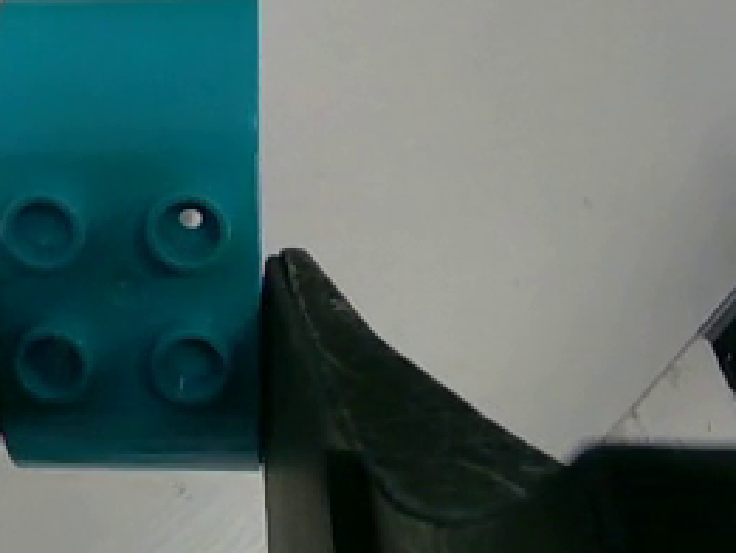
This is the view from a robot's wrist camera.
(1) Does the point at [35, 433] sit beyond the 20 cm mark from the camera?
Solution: no
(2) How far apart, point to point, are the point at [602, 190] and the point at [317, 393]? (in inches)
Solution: Estimated: 17.0 in.
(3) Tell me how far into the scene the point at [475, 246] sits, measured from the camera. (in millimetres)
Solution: The camera is 465 mm from the point at [475, 246].
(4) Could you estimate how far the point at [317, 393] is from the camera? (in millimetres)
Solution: Estimated at 96 mm.
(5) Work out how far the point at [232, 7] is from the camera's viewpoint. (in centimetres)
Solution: The point at [232, 7] sits about 12.6 cm away.
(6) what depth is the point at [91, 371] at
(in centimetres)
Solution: Roughly 12.6 cm from the viewpoint.
